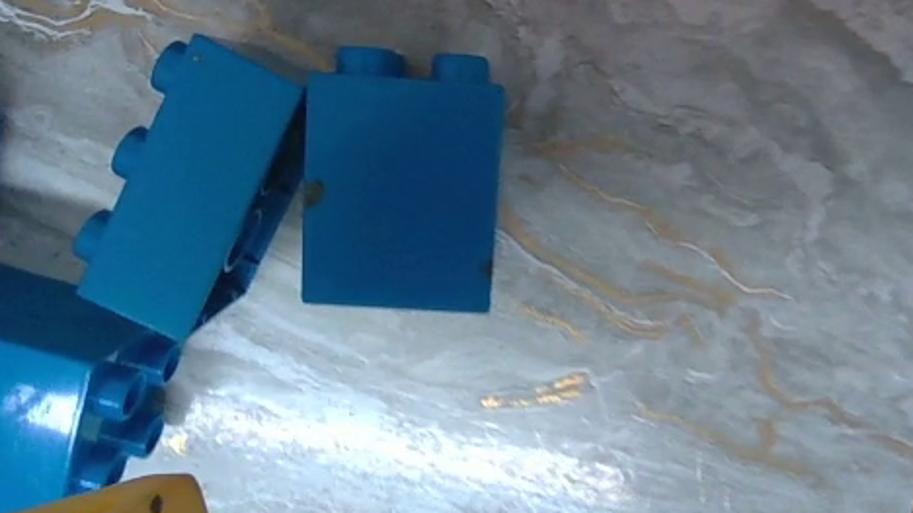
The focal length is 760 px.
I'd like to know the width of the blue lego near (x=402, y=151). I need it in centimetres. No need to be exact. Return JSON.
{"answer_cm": 3}

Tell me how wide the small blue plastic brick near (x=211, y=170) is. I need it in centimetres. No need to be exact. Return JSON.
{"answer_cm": 3}

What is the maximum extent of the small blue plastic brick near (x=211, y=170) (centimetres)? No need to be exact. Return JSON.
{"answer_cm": 5}

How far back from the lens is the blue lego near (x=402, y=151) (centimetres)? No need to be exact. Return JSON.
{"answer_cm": 12}

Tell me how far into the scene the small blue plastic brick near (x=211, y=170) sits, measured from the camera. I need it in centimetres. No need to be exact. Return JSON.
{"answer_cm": 12}

